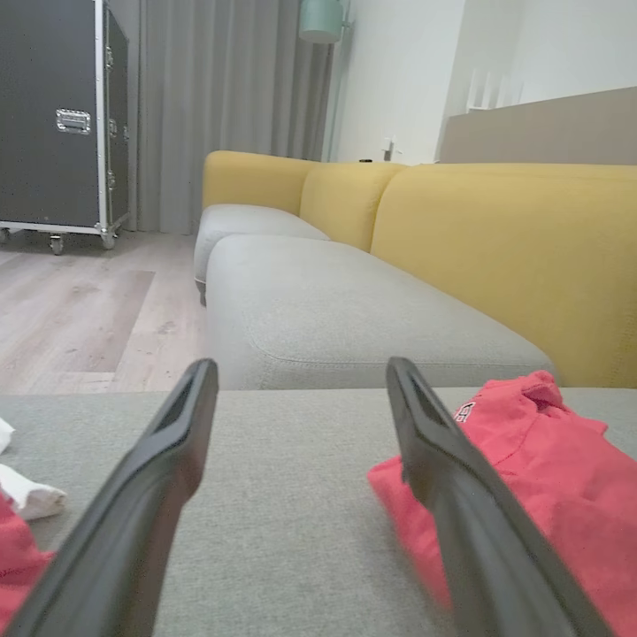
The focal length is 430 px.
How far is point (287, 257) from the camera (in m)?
1.132
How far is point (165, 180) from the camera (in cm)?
329.8
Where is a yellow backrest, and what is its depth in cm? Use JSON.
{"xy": [615, 257], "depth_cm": 70.7}
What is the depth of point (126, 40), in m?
2.749
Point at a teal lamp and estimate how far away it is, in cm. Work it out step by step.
Location: (312, 25)
Endpoints: (300, 22), (343, 22)
Apparent size = 343 − 300 = 43 px
Real size ≈ 27.8 cm
Distance from the camera = focal length × real size ÷ apparent size = 430 × 27.8 ÷ 43 = 278.0 cm
